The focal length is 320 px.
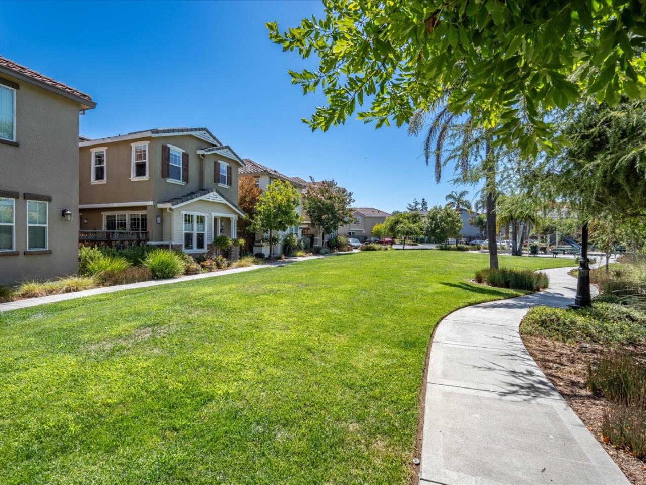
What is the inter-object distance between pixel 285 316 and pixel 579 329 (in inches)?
221

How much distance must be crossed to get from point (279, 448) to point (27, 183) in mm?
12176

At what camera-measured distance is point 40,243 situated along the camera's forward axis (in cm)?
1019

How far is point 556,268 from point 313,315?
1795cm

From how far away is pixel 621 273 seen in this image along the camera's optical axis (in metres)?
11.1

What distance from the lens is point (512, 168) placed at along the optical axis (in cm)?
575

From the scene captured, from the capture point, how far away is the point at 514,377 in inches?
164

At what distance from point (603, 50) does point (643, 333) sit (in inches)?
246

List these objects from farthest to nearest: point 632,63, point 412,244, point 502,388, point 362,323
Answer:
point 412,244, point 362,323, point 502,388, point 632,63

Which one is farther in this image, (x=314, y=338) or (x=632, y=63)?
(x=314, y=338)

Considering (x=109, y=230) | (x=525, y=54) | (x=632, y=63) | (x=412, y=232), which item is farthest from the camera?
(x=412, y=232)

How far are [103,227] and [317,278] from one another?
13235 millimetres

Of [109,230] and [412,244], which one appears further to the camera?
[412,244]

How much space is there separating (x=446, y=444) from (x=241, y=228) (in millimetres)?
21461

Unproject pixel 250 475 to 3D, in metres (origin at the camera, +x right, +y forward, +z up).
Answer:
(-0.55, 2.34, -1.74)

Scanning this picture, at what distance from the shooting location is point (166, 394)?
3.29 meters

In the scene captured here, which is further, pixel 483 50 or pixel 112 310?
pixel 112 310

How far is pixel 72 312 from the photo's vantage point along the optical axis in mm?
6475

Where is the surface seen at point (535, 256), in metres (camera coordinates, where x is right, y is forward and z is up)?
(19.65, 30.50, -1.31)

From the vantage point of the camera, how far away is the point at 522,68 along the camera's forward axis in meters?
2.46

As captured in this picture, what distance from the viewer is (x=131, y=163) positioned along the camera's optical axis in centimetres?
1543

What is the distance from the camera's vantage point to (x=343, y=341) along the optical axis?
200 inches

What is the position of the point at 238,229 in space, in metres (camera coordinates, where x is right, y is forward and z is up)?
(-6.26, 22.79, 0.97)
